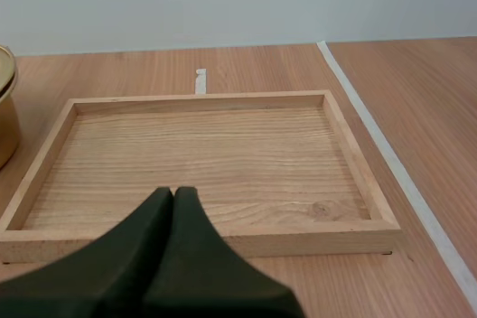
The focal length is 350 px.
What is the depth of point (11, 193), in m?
0.282
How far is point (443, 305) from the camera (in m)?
0.201
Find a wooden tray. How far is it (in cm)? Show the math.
Pixel: (275, 163)
Edges: (22, 181), (370, 171)
Apparent span = sqrt((370 - 22)^2 + (181 - 171)^2) = 348 px
True span: about 25.9 cm
Distance from the camera = focal length * true span / apparent span = 350 * 25.9 / 348 = 26.0 cm
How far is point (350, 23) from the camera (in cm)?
46.3
